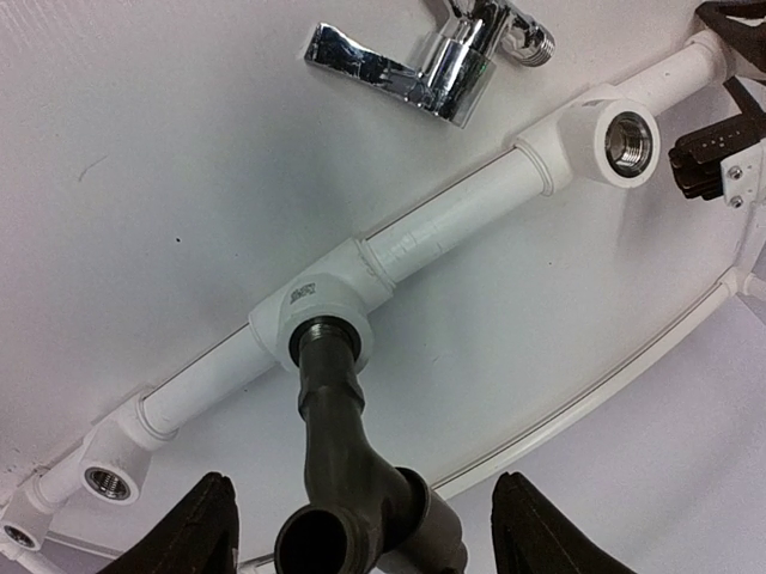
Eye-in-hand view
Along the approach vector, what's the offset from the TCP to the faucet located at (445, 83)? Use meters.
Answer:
0.101
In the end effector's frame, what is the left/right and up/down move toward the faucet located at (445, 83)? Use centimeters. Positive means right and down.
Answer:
+2.5, -9.4
